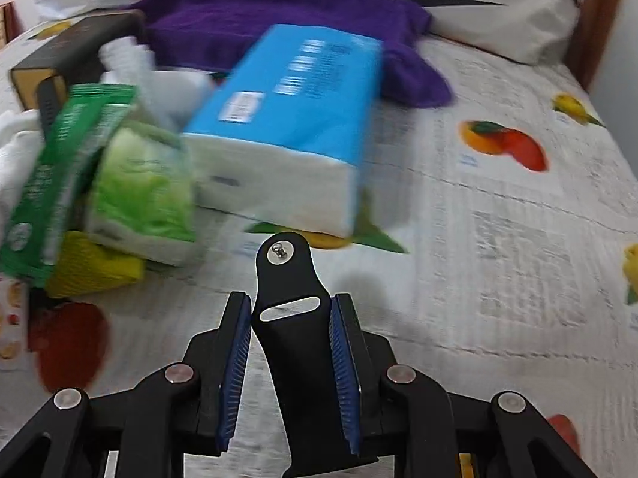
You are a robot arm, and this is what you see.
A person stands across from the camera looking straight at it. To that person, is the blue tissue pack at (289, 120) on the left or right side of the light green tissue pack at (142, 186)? left
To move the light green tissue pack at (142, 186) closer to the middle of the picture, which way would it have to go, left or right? right
